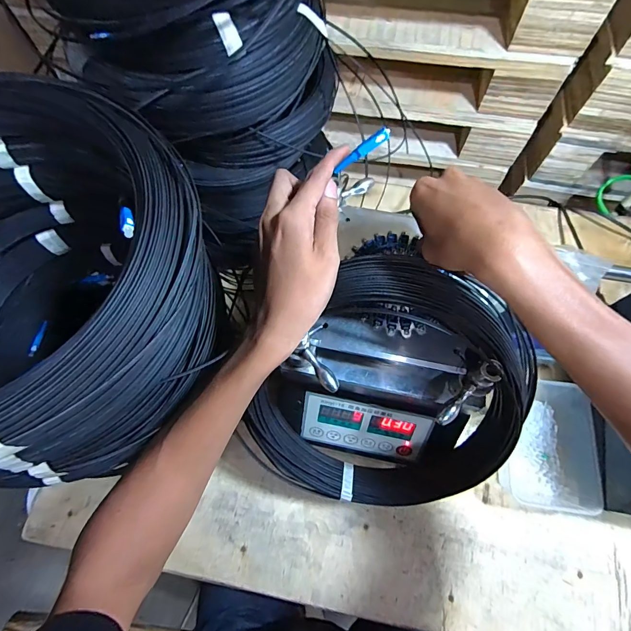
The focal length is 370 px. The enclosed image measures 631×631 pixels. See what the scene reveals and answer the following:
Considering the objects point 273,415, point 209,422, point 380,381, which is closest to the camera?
point 209,422

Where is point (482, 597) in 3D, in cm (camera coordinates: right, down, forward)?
(23.1, 38.9, 50.3)

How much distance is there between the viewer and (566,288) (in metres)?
0.235

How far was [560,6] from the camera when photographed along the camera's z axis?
0.547 m

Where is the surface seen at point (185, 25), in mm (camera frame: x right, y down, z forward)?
(-131, -293, 372)

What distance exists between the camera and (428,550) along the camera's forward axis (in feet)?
1.720

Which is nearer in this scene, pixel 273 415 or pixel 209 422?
pixel 209 422

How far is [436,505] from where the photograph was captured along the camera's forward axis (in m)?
0.543

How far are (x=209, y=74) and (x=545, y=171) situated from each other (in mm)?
722

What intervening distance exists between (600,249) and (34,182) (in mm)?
914

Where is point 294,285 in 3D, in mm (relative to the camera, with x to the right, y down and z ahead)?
(-16, -23, 288)

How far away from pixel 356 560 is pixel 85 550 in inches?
14.66

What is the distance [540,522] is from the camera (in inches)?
21.01

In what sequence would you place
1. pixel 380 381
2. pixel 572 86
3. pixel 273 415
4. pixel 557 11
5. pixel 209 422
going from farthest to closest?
pixel 572 86
pixel 557 11
pixel 273 415
pixel 380 381
pixel 209 422

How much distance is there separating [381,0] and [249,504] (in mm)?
857

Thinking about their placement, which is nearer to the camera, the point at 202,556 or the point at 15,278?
the point at 15,278

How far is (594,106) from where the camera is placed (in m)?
0.647

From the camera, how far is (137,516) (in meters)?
0.292

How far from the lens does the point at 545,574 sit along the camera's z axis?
51.2 centimetres

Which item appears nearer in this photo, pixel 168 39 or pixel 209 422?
pixel 209 422

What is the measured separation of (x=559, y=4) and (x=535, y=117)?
0.193 meters

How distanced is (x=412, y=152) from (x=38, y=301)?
2.641ft

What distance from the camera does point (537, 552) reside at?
0.521 meters
